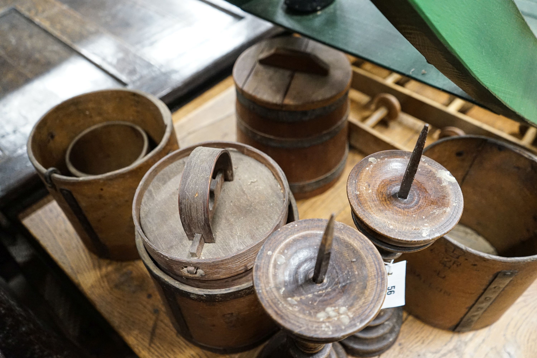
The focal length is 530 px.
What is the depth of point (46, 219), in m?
0.90
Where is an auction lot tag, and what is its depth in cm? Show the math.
Location: (395, 284)
Edge pixels: (392, 306), (398, 262)
Size in the image = √((398 - 392)² + (306 - 262)²) = 44 px
Real size ≈ 5.3 cm
Distance from the camera = focal length · real size / size in the image = 530 · 5.3 / 44 = 63.8 cm
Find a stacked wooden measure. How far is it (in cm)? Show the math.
Location: (211, 239)
Edge pixels: (210, 142), (213, 350)
Size in the image = √((213 - 210)² + (350 - 142)²) = 208 px
Real size ≈ 23.9 cm
Distance from the camera = focal length · real size / size in the image = 530 · 23.9 / 208 = 60.9 cm
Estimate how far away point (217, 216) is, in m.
0.61
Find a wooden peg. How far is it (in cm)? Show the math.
Location: (413, 164)
Edge pixels: (401, 198), (427, 124)
Size in the image = √((427 - 401)² + (198 - 124)²) = 78 px
Real size ≈ 7.3 cm
Distance from the camera = focal length · real size / size in the image = 530 · 7.3 / 78 = 49.6 cm
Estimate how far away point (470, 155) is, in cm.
74.3
